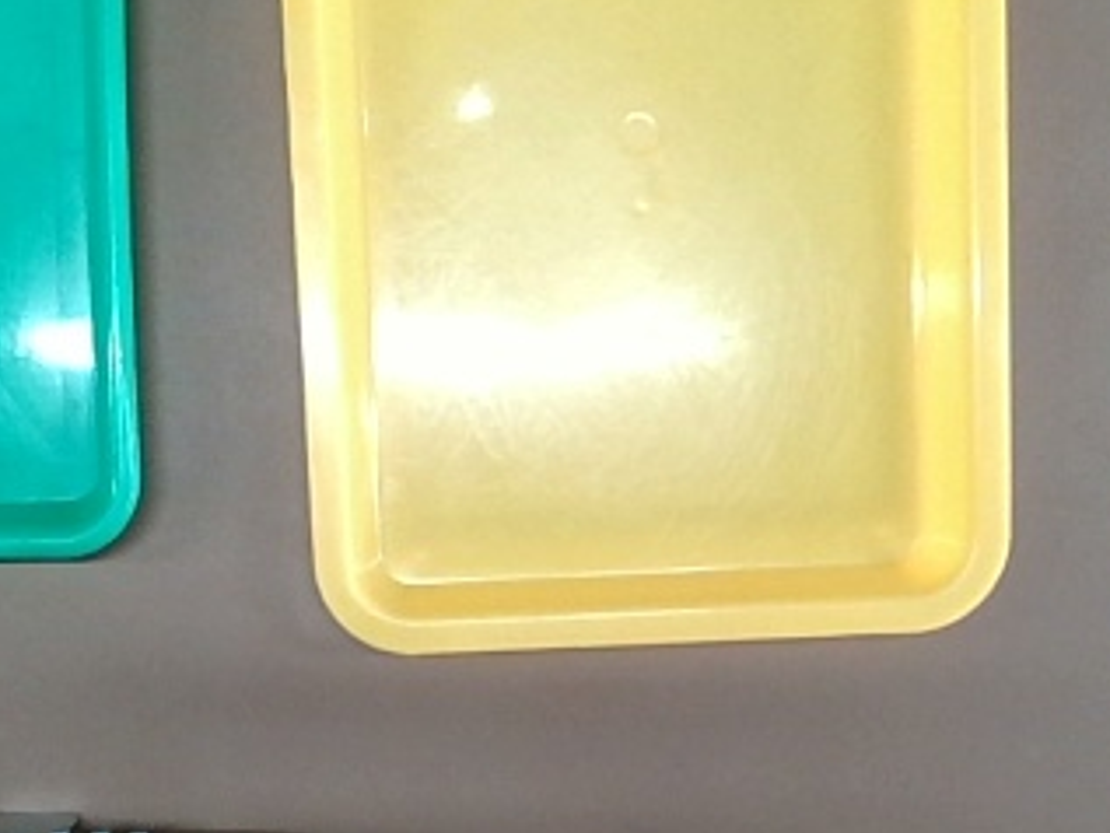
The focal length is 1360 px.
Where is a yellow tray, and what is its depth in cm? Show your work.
Pixel: (649, 19)
Endpoints: (298, 205), (1002, 200)
Span in the image = √((1002 − 298)² + (205 − 200)²) = 704 px
True span ≈ 26.3 cm
Distance from the camera = focal length × true span ÷ span in the image = 1360 × 26.3 ÷ 704 = 50.8 cm
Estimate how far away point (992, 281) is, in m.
0.507
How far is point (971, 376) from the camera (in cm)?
51.3
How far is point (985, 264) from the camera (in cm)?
50.6
